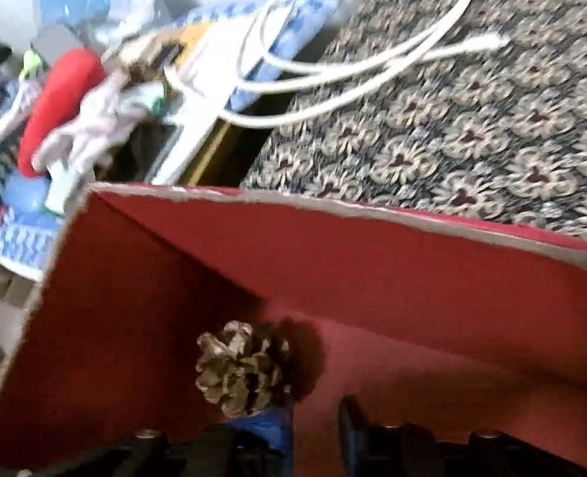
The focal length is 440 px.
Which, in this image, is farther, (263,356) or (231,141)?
(231,141)

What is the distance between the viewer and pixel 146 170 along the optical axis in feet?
1.366

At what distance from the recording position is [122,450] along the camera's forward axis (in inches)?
2.95

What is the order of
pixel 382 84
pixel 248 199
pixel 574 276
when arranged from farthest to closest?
1. pixel 382 84
2. pixel 248 199
3. pixel 574 276

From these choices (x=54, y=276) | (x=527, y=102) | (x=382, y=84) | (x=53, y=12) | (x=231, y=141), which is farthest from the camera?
(x=53, y=12)

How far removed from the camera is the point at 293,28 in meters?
0.444

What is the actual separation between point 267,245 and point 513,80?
0.232 m

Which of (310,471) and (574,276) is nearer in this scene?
(574,276)

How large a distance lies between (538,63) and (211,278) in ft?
0.914

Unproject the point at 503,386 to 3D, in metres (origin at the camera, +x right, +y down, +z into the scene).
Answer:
(0.101, 0.069, 0.187)

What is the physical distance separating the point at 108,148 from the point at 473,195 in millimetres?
351

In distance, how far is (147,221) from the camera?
19.9 centimetres

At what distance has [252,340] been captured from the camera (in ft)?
0.727

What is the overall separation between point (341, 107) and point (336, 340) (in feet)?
0.600

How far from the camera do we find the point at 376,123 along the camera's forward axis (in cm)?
30.8

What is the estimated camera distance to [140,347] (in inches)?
8.70

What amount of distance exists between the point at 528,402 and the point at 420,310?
78mm

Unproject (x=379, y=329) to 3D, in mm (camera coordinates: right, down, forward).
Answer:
(44, 46, 218)

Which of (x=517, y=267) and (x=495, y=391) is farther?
(x=495, y=391)

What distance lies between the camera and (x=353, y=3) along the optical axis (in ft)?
1.732

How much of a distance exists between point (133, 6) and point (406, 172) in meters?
0.566

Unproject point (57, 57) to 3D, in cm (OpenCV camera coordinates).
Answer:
(-37.1, -29.6, 58.2)

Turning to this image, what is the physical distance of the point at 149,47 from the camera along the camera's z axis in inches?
19.94
